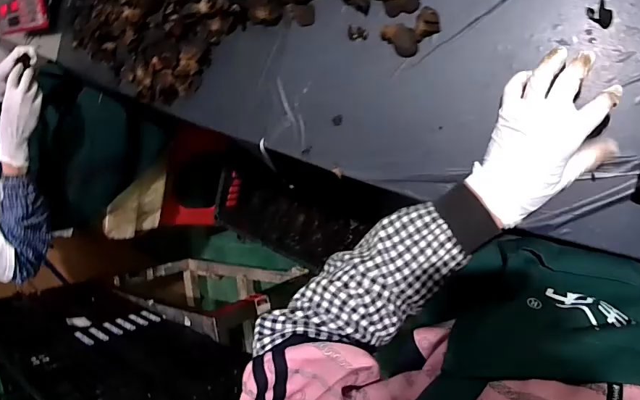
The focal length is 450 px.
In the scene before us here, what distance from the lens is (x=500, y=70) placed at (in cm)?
39.2

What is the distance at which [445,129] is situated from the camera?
0.427m

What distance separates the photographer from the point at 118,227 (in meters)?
0.984

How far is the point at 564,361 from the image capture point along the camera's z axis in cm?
22.6

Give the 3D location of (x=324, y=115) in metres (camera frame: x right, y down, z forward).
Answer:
(0.005, -0.093, 0.485)

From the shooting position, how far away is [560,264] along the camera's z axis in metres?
0.387

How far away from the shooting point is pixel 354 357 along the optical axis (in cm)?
33.4

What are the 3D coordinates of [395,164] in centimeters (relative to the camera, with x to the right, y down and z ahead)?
(7.9, -3.7, 46.1)

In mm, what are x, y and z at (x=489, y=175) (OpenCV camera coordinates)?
(148, -19, 370)

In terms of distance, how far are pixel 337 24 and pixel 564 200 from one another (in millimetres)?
305

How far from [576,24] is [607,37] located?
0.034 m

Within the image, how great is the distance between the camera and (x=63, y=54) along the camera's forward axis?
2.409 ft

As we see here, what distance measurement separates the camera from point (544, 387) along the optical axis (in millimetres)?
214

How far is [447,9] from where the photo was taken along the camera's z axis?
1.342 feet

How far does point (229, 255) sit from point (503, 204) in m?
1.365
